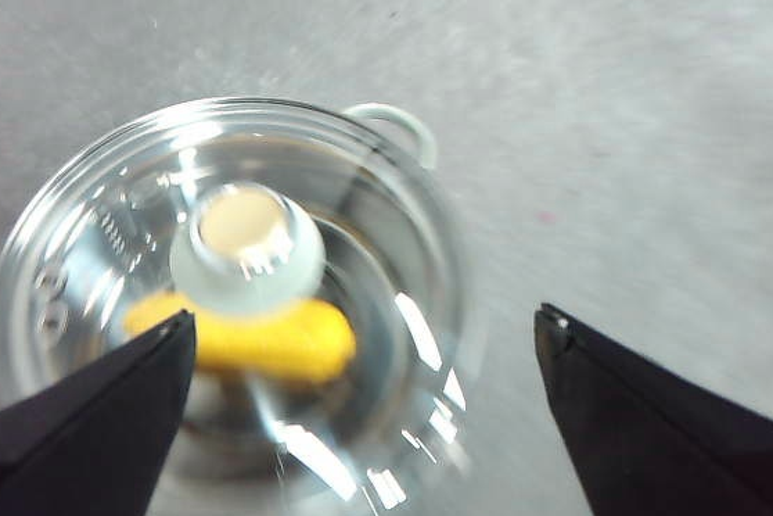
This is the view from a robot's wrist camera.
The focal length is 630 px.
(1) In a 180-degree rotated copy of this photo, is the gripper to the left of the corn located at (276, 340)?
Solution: yes
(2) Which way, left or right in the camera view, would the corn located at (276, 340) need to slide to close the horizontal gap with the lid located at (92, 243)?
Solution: left
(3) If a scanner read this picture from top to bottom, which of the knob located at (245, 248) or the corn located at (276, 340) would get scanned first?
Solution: the knob
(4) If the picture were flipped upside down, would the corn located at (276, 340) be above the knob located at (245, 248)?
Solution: yes
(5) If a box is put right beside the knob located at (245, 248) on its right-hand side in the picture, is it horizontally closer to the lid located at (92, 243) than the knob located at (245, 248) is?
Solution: no
